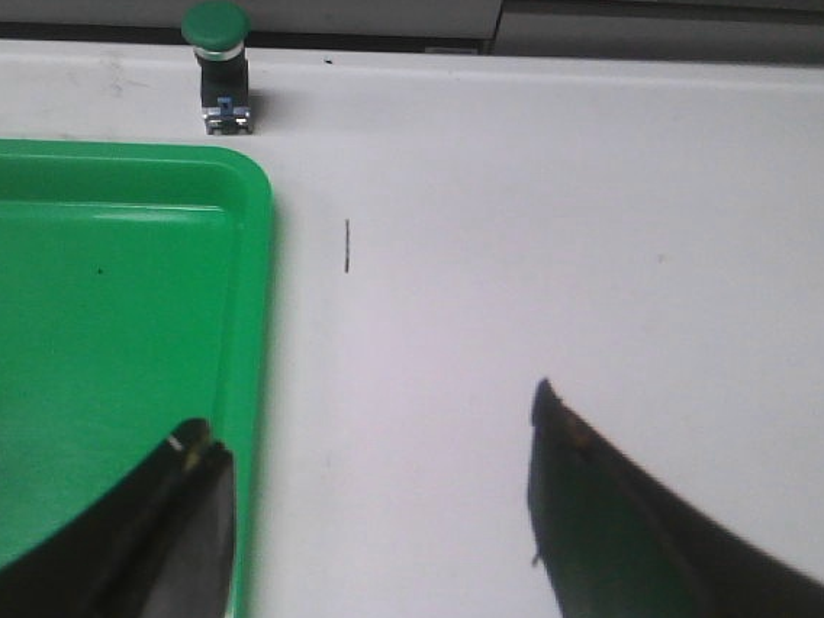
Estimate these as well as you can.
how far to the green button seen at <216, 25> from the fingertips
approx. 34.6 centimetres
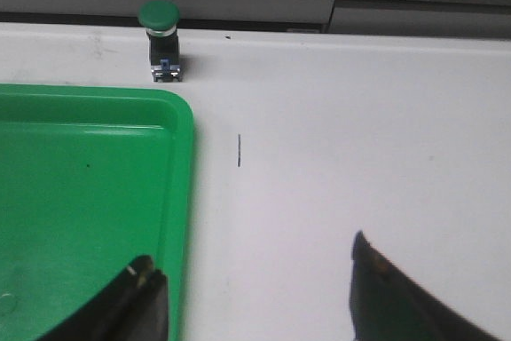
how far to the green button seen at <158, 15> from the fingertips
approx. 34.5 centimetres
